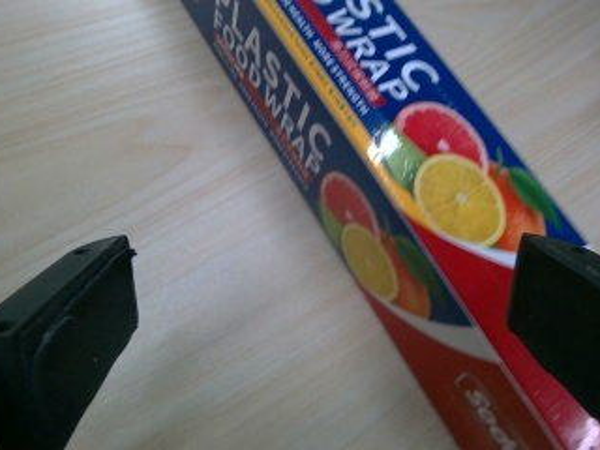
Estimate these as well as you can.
[request] Depth to the box at (409, 188), please. (in mm) Roughly is fine.
[reply] 128
[request] What distance is the surface at (317, 420) from the camera at in mm? Roughly is fine.
[reply] 145
[request] Depth reading at the surface at (137, 370) in mm? Roughly is fine.
[reply] 138
[request] Give me the depth of the surface at (372, 233). (in mm) Roughly is fine.
[reply] 144
[request] The surface at (66, 396) — depth in mm? Roughly is fine.
[reply] 64
[request] camera to the surface at (194, 218) distance pls
(in mm) Roughly is fine.
[reply] 163
[request] For this image, determine the depth of the surface at (162, 342). (in mm) Roughly is fine.
[reply] 144
[request] Is the surface at (117, 244) out past 100 mm from the camera?
[reply] no
